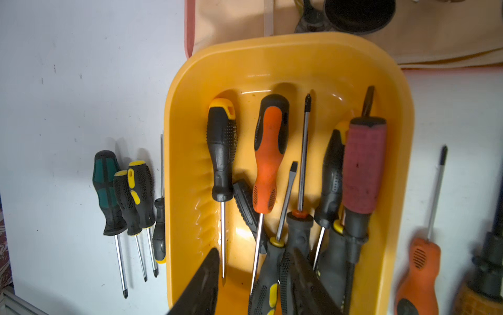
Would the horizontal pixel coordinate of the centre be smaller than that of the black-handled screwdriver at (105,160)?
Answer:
no
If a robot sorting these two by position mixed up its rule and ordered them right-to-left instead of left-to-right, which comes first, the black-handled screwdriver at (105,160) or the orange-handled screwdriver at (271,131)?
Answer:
the orange-handled screwdriver
